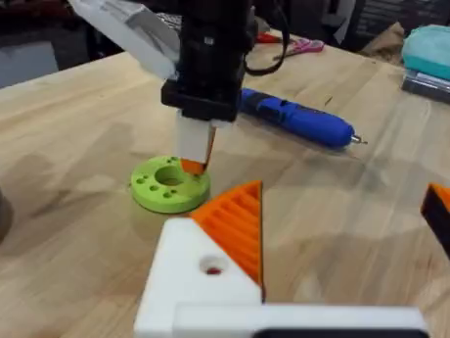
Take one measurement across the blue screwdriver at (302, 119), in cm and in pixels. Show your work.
Physical size ≈ 4.1 cm
Endpoints: (298, 134), (306, 108)
Size in the image = √((306 - 298)² + (134 - 108)²) = 27 px
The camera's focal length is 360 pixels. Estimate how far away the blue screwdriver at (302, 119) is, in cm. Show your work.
Depth = focal length × physical size / size in the image = 360 × 4.1 / 27 = 54.7 cm
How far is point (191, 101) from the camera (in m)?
0.304
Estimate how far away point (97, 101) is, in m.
0.561
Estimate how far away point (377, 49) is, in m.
1.225
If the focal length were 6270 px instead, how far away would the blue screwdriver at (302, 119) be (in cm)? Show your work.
Depth = focal length × physical size / size in the image = 6270 × 4.1 / 27 = 952.1 cm
